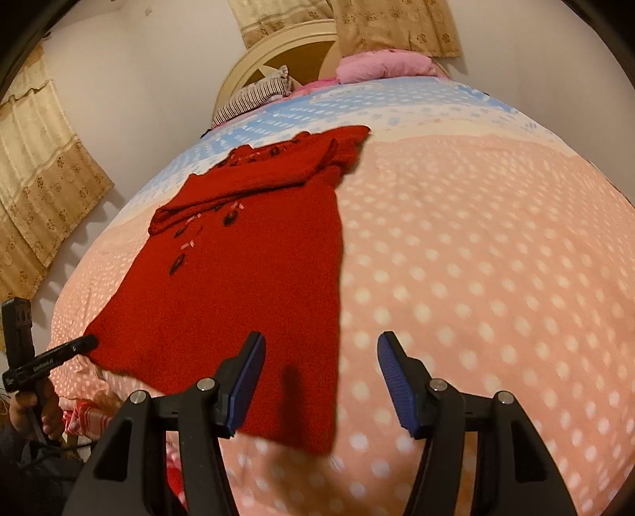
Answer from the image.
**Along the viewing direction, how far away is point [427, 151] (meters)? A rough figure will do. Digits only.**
0.27

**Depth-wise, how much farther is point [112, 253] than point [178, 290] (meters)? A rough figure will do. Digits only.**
0.22

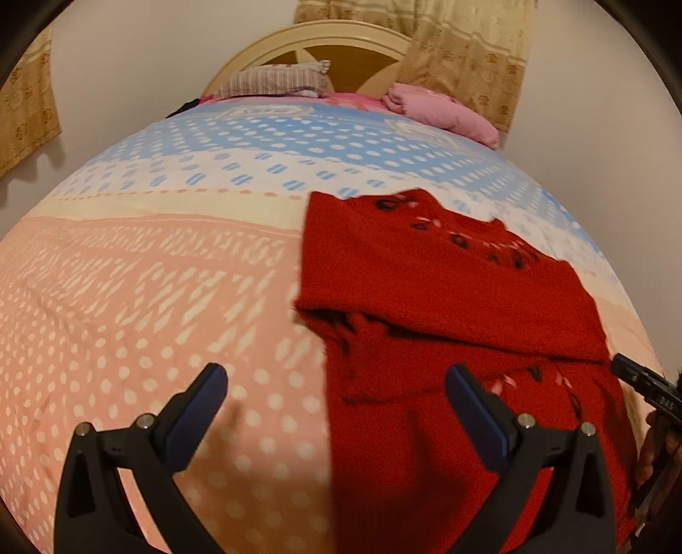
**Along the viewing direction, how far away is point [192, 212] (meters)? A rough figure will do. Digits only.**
0.26

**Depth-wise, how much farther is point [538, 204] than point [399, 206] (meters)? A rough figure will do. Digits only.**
0.22

